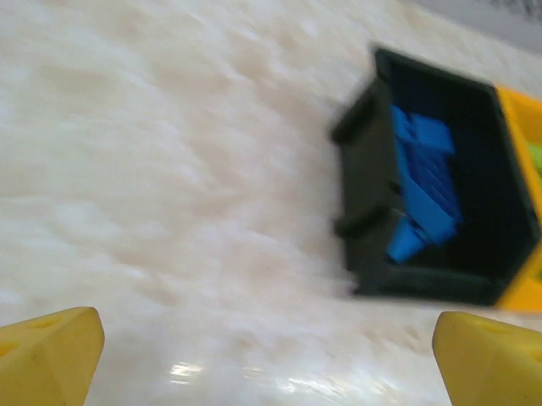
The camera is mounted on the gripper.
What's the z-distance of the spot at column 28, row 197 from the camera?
around 20.9 cm
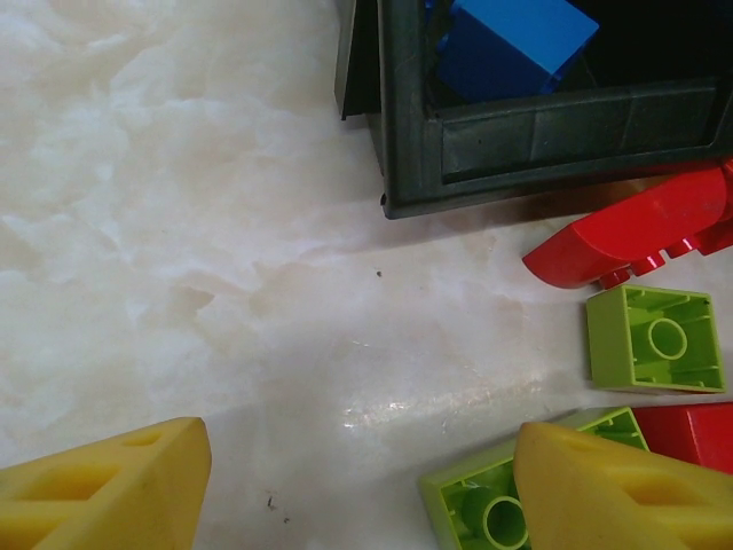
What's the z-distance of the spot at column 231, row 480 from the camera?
around 13.2 cm
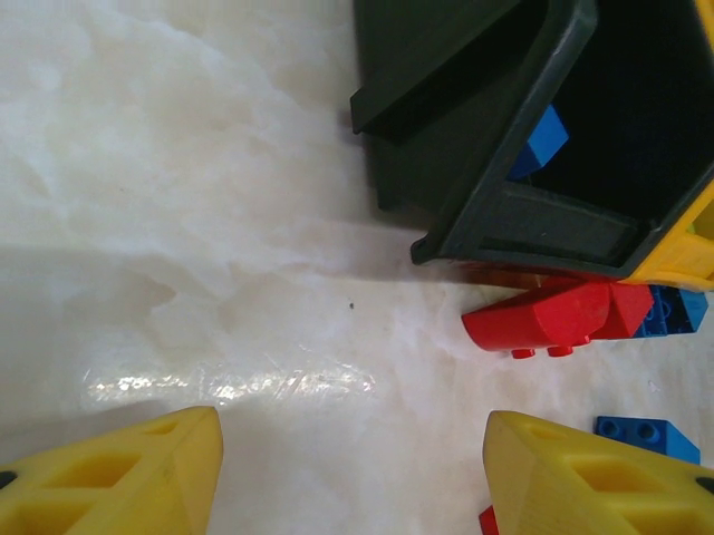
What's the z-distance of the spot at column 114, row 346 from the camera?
around 10.1 cm
